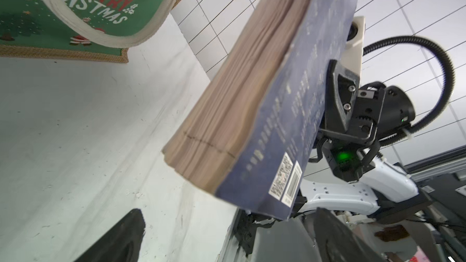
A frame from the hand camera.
- Sideways distance, fingertips to the bag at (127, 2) in centimeters? Tell me briefly.
- Should be 12.4 centimeters left.
- how far till the fingertips are even with the bag
Give it in centimeters. Tell me briefly.
- Approx. 19.6 centimeters.
